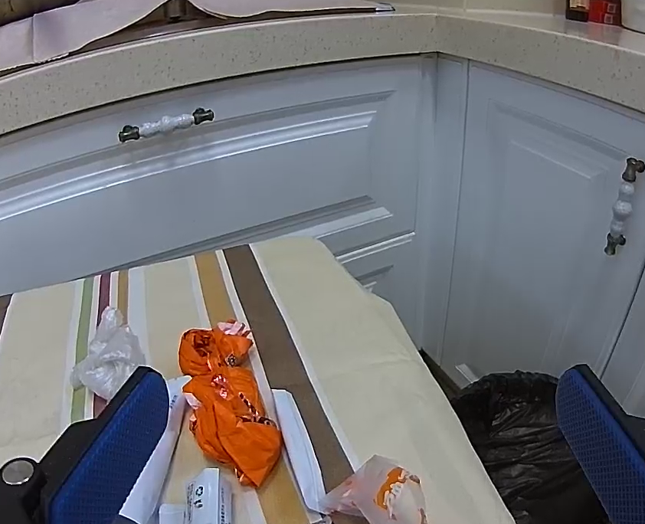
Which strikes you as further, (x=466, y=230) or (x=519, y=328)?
(x=466, y=230)

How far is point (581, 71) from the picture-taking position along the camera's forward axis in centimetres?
42.5

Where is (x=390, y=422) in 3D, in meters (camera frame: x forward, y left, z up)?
(0.302, -0.044, -0.108)

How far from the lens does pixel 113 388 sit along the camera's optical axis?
1.044 ft

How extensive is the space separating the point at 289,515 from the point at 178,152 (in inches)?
17.96

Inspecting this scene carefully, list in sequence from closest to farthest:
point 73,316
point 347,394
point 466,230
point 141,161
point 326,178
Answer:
point 347,394 → point 73,316 → point 141,161 → point 326,178 → point 466,230

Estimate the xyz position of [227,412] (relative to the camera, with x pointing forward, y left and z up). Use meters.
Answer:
(0.261, 0.056, -0.087)

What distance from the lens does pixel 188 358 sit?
32.6 centimetres

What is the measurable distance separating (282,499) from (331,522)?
3.5cm

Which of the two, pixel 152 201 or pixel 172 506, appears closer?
pixel 172 506

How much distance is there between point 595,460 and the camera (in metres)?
0.083

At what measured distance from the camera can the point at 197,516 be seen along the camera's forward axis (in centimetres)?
21.8

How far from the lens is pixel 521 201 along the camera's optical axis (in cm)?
61.1

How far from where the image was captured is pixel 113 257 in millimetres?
587

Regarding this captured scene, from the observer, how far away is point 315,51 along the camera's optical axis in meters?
0.556

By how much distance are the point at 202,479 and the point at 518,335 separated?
59.3cm

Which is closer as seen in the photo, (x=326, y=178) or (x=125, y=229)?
(x=125, y=229)

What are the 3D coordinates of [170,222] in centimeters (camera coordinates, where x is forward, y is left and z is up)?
(60.4, 20.2, 5.1)

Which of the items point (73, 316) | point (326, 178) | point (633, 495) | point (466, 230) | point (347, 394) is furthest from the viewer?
point (466, 230)

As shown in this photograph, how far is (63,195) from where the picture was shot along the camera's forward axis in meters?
0.519

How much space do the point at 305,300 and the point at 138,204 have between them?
0.288 meters

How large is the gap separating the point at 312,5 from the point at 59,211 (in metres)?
0.448

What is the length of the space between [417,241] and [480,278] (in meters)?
0.138
